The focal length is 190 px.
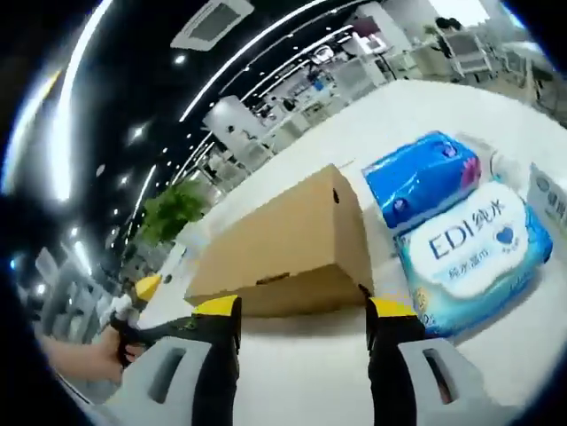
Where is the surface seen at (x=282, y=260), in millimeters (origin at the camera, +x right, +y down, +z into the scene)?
(-13, 38, 159)

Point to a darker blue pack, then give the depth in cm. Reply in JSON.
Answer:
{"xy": [423, 177], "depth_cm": 15.6}

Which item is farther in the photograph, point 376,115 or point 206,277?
point 376,115

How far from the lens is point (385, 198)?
0.175 m

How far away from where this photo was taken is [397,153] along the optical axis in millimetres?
202

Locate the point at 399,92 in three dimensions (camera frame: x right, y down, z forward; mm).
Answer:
(402, -487, 536)

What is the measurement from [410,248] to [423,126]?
0.343 m

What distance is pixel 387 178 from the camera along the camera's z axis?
0.189 meters

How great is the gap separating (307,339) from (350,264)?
0.118 meters

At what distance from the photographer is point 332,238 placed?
0.457ft

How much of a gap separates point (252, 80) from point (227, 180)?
3.797 meters

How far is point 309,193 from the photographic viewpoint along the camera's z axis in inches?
8.14

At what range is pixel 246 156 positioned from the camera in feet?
9.573

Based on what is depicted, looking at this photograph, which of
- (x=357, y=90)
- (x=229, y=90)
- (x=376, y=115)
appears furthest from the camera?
(x=229, y=90)

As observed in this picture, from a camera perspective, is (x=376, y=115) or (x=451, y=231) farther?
(x=376, y=115)

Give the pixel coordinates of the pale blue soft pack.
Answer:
(474,257)

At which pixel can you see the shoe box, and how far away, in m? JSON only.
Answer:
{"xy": [292, 244], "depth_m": 0.166}

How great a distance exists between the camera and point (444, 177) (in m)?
0.142

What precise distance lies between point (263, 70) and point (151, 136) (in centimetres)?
374.2

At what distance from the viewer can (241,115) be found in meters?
4.929
